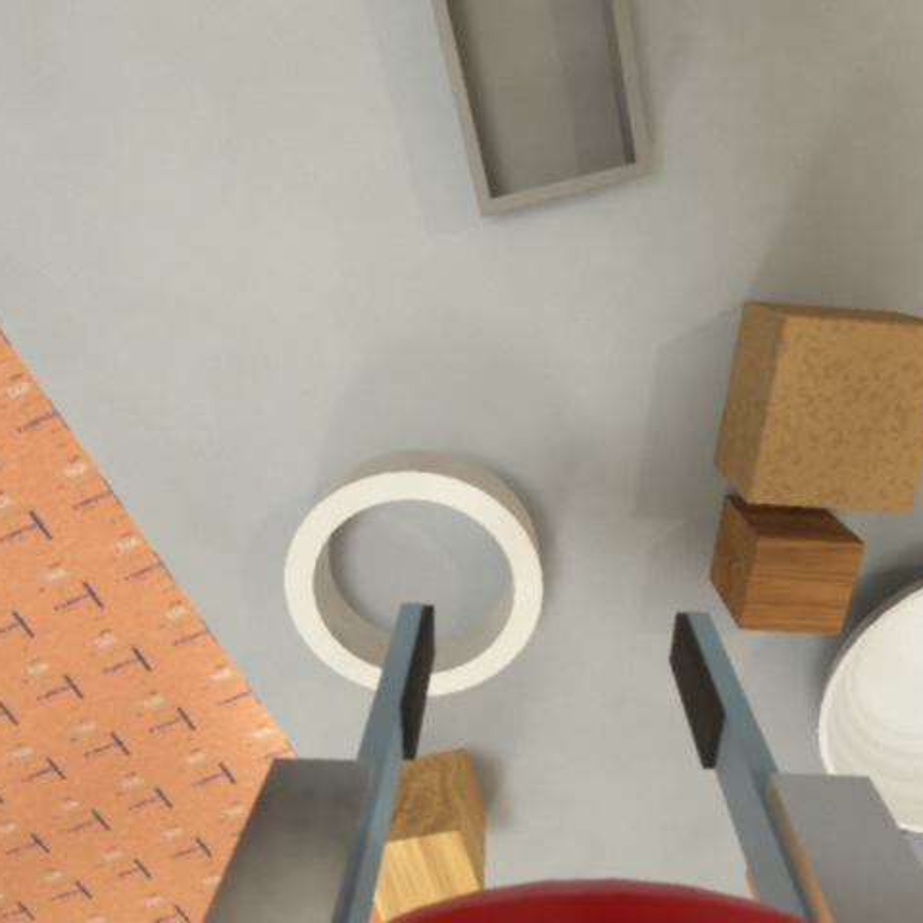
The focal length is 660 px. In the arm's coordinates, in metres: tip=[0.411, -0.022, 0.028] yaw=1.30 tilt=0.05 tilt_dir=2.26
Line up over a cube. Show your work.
Cube: pixel (433, 835)
Going straight down, the gripper lands at: (530, 455)
Error right in the picture ≈ -0.034 m
Error up in the picture ≈ -0.146 m
Picture right, in the arm's axes = (cos(yaw), sin(yaw)) = (cos(1.30), sin(1.30)) = (0.267, 0.964)
Picture up, in the arm's axes = (-sin(yaw), cos(yaw)) = (-0.964, 0.267)
Move = error right · picture right + error up · picture up = -0.034 · (0.267, 0.964) + (-0.146) · (-0.964, 0.267) = (0.132, -0.072) m
New position = tip + move = (0.411, -0.022) + (0.132, -0.072) = (0.543, -0.094) m
Length of the move = √(0.132² + (-0.072)²) = 0.150 m
Lined up before moving (within 0.02 m)? 0.150 ≥ 0.02, so no
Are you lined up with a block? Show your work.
Block: pixel (783, 566)
Going straight down, the gripper lands at: (530, 455)
Error right in the picture ≈ 0.089 m
Error up in the picture ≈ -0.025 m
Picture right, in the arm's axes = (cos(yaw), sin(yaw)) = (cos(1.30), sin(1.30)) = (0.267, 0.964)
Picture up, in the arm's axes = (-sin(yaw), cos(yaw)) = (-0.964, 0.267)
Move = error right · picture right + error up · picture up = 0.089 · (0.267, 0.964) + (-0.025) · (-0.964, 0.267) = (0.048, 0.079) m
New position = tip + move = (0.411, -0.022) + (0.048, 0.079) = (0.459, 0.057) m
Length of the move = √(0.048² + 0.079²) = 0.092 m
Lined up (within 0.02 m)? 0.092 ≥ 0.02, so no
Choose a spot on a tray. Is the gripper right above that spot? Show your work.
Tray: pixel (543, 97)
Going straight down, the gripper lands at: (530, 455)
Error right in the picture ≈ -0.001 m
Error up in the picture ≈ 0.123 m
Picture right, in the arm's axes = (cos(yaw), sin(yaw)) = (cos(1.30), sin(1.30)) = (0.267, 0.964)
Picture up, in the arm's axes = (-sin(yaw), cos(yaw)) = (-0.964, 0.267)
Move = error right · picture right + error up · picture up = -0.001 · (0.267, 0.964) + 0.123 · (-0.964, 0.267) = (-0.119, 0.032) m
New position = tip + move = (0.411, -0.022) + (-0.119, 0.032) = (0.292, 0.010) m
Length of the move = √((-0.119)² + 0.032²) = 0.123 m
Lined up (within 0.02 m)? 0.123 ≥ 0.02, so no
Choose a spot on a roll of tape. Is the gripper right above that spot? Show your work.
Roll of tape: pixel (366, 641)
Going straight down, the gripper lands at: (530, 455)
Error right in the picture ≈ -0.064 m
Error up in the picture ≈ -0.078 m
Picture right, in the arm's axes = (cos(yaw), sin(yaw)) = (cos(1.30), sin(1.30)) = (0.267, 0.964)
Picture up, in the arm's axes = (-sin(yaw), cos(yaw)) = (-0.964, 0.267)
Move = error right · picture right + error up · picture up = -0.064 · (0.267, 0.964) + (-0.078) · (-0.964, 0.267) = (0.058, -0.083) m
New position = tip + move = (0.411, -0.022) + (0.058, -0.083) = (0.469, -0.105) m
Length of the move = √(0.058² + (-0.083)²) = 0.101 m
Lined up (within 0.02 m)? 0.101 ≥ 0.02, so no
